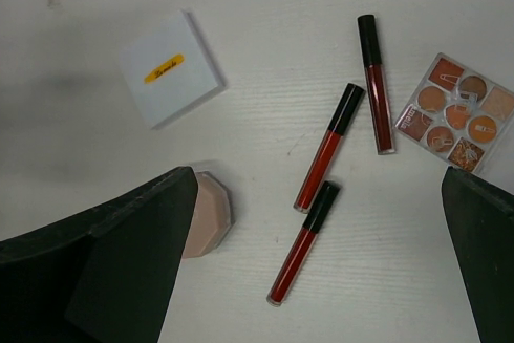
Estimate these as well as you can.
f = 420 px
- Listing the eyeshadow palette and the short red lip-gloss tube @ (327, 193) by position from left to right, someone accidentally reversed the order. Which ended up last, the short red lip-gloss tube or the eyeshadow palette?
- The short red lip-gloss tube
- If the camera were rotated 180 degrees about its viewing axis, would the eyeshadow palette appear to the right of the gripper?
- No
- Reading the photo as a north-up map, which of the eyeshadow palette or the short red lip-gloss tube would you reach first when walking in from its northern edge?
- The eyeshadow palette
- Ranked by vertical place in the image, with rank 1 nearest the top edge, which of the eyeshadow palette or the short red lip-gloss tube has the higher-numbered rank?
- The short red lip-gloss tube
